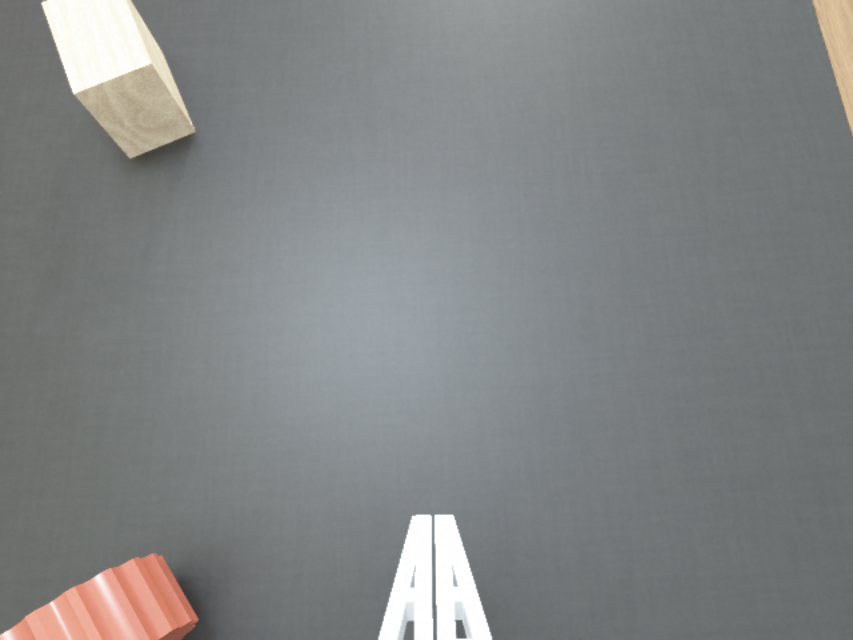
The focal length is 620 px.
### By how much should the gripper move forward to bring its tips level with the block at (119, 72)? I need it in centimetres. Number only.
10.3

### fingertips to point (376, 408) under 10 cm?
Yes.

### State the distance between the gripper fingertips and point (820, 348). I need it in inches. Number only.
5.6

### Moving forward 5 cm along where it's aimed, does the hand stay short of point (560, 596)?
No.

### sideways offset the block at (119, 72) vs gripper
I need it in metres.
0.097 left

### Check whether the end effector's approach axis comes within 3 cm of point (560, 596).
No.

